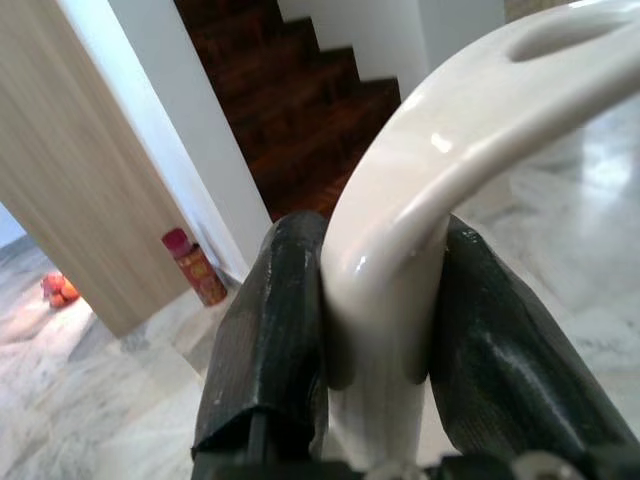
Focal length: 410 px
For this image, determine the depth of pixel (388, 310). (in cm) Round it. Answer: 6 centimetres
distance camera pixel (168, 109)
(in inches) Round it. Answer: 40 inches
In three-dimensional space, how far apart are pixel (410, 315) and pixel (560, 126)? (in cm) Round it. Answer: 5 centimetres
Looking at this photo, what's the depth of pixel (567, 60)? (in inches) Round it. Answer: 3 inches
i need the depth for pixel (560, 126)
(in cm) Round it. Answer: 8 centimetres
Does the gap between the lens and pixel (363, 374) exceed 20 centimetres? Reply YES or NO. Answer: NO
